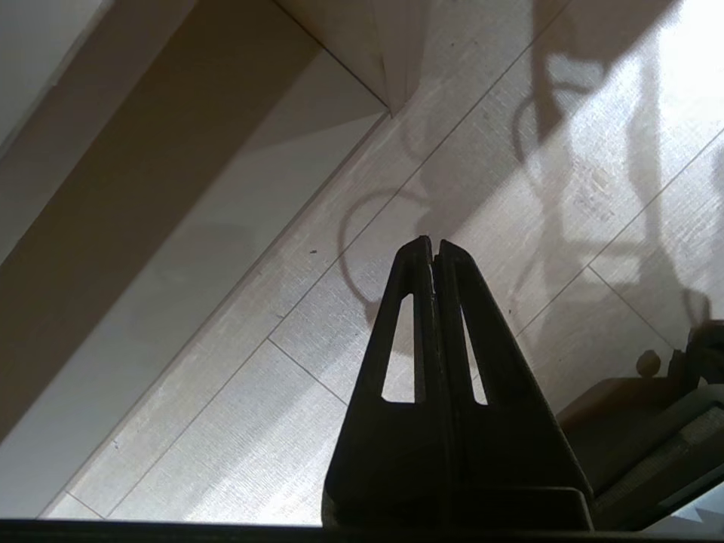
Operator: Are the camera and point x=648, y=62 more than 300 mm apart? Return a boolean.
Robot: True
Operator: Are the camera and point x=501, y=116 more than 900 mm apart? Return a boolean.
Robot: False
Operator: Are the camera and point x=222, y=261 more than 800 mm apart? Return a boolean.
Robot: False
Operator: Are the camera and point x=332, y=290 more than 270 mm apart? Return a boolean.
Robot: True
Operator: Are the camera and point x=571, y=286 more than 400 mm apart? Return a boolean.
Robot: True
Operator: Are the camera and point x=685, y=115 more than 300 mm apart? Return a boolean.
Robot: True
